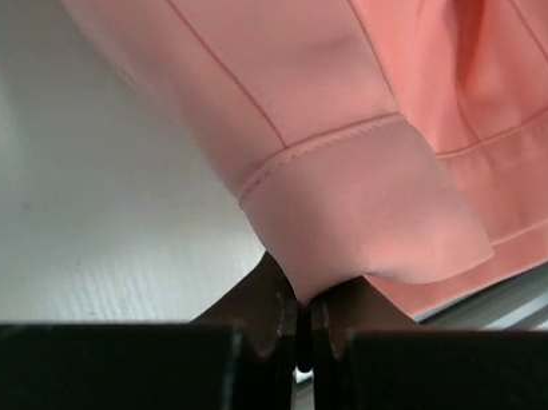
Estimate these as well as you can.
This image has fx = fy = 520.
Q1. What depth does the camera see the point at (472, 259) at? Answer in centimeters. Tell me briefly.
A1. The point at (472, 259) sits about 12.8 centimeters away.

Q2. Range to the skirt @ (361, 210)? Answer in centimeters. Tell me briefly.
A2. It's roughly 10.9 centimeters from the lens.

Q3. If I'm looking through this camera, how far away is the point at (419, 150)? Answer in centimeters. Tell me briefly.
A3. Close to 11.9 centimeters.

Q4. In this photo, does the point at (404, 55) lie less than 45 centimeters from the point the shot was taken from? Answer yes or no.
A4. yes

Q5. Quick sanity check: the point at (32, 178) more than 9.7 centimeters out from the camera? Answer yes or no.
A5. yes

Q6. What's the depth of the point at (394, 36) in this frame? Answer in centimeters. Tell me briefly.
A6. Estimated at 19.2 centimeters.

